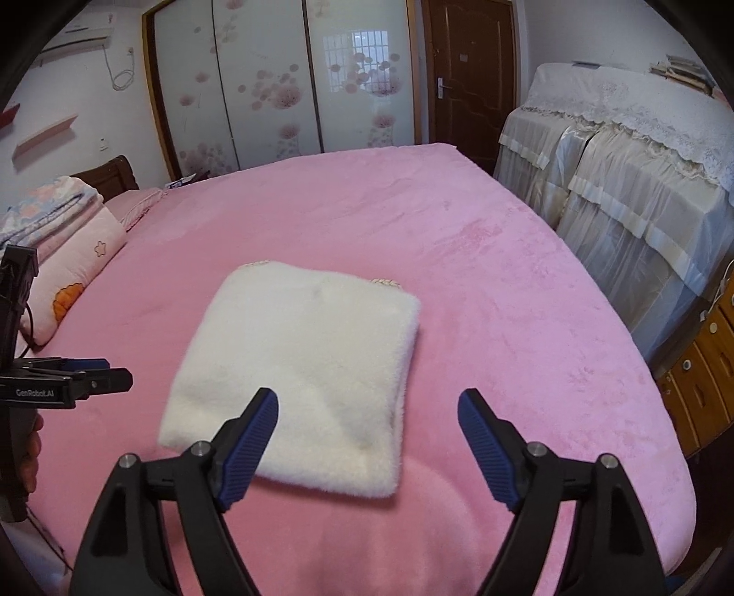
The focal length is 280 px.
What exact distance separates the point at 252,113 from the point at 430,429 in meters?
2.289

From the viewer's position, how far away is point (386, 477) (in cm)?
21.5

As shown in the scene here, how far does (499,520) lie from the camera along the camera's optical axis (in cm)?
19.8

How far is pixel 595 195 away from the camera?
28.54 inches

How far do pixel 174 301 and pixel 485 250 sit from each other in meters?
0.632

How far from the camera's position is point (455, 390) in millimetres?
303

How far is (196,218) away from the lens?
33.27 inches

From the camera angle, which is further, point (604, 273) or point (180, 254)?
point (604, 273)

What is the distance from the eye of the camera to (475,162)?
242.3 cm

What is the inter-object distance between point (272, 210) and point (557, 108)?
147.7 centimetres

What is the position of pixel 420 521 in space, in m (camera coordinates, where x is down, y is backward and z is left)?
(0.195, -0.210, -0.050)

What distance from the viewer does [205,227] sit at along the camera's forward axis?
75.9 cm

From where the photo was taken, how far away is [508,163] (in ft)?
4.795

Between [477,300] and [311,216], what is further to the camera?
[311,216]

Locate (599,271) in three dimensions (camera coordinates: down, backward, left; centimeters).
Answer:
(-17.0, -81.1, -90.2)

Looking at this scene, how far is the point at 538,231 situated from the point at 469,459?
0.532 metres

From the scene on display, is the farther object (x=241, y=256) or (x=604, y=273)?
(x=604, y=273)

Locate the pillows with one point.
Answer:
[74, 257]
